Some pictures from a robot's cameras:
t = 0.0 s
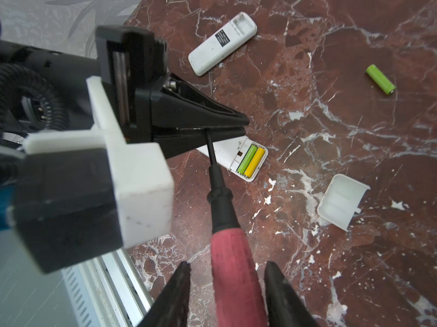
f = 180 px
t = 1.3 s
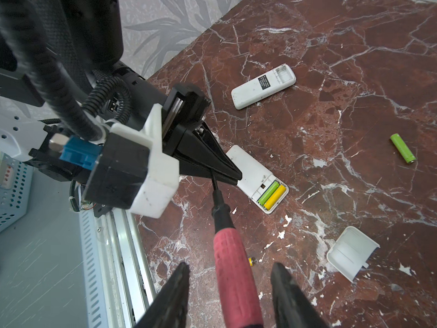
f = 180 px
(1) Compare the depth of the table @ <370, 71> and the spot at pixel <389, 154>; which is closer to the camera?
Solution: The spot at pixel <389, 154>
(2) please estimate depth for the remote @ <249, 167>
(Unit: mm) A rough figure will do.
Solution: 320 mm
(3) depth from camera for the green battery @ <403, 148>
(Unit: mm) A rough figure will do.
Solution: 248 mm
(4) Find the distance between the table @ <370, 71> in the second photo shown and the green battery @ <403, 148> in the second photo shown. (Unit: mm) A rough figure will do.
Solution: 158 mm
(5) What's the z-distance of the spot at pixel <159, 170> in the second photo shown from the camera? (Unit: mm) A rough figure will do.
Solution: 113 mm
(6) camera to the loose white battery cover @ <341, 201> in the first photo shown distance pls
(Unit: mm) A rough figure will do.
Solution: 218 mm
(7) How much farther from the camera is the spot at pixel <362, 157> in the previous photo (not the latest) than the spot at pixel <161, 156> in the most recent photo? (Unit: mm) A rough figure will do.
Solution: 100 mm
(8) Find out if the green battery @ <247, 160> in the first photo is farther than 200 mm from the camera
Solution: Yes
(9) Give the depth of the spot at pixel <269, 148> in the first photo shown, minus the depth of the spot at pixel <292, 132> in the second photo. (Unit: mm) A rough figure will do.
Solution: -64 mm
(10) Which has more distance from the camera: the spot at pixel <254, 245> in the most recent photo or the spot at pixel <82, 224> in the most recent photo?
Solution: The spot at pixel <82, 224> in the most recent photo
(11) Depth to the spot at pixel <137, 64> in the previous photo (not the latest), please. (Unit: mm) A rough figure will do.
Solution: 123 mm
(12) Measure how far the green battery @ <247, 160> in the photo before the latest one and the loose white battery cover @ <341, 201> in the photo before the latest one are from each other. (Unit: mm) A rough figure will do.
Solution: 126 mm
